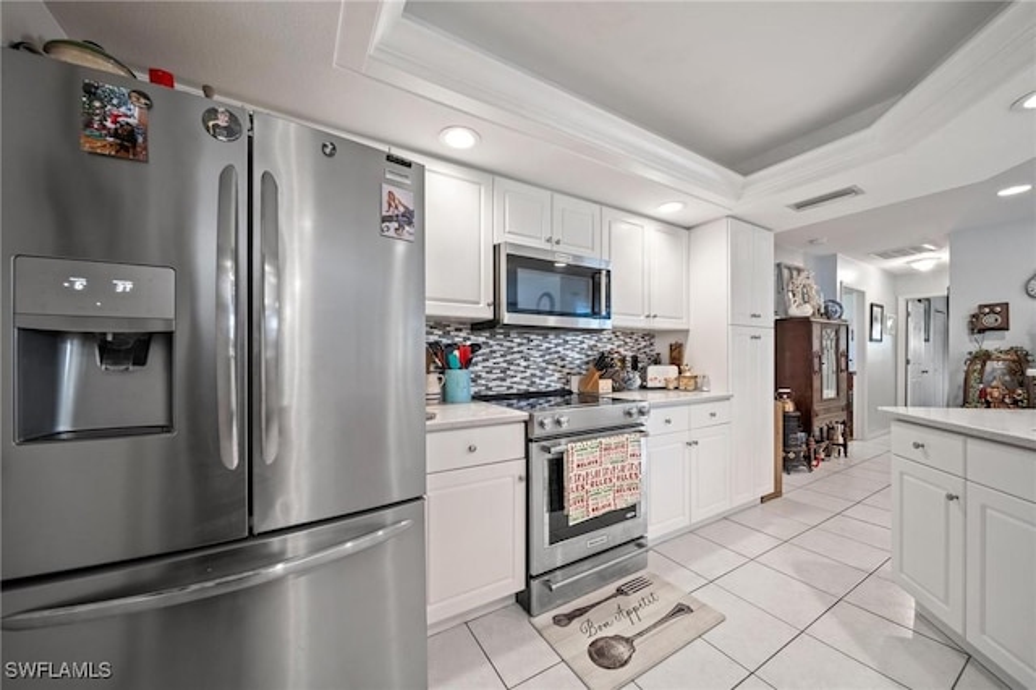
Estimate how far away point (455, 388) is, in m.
2.23
